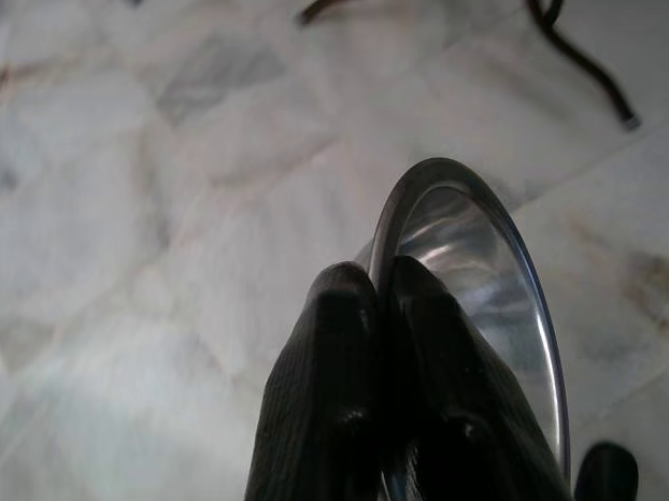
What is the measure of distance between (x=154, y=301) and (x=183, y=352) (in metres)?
0.11

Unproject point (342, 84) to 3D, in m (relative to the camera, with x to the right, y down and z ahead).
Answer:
(0.015, -0.318, 0.826)

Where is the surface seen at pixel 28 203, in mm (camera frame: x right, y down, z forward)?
(-596, -91, 842)

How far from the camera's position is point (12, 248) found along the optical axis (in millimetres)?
828

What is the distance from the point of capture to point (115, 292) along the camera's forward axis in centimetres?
77.9

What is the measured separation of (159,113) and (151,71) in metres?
0.10

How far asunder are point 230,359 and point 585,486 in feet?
1.85

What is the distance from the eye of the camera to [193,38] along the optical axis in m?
0.88

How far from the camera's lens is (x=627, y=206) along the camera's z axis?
76.8 cm

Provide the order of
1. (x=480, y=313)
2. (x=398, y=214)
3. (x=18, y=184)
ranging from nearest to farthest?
(x=398, y=214) → (x=480, y=313) → (x=18, y=184)

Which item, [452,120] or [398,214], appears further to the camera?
[452,120]

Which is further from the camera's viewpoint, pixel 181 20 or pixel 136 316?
pixel 181 20

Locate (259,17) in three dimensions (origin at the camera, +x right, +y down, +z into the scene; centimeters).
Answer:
(-15.3, -47.6, 87.8)

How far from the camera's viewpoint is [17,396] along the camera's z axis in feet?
2.49

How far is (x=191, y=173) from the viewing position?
81.3 cm

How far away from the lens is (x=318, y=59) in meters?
0.84

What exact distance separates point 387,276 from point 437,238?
82mm

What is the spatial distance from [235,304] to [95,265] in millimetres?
286

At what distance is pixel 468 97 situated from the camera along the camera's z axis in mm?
807

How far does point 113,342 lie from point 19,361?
182 millimetres

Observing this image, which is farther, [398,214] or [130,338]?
[130,338]

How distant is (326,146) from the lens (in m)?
0.80

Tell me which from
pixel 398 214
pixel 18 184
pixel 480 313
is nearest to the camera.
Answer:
pixel 398 214
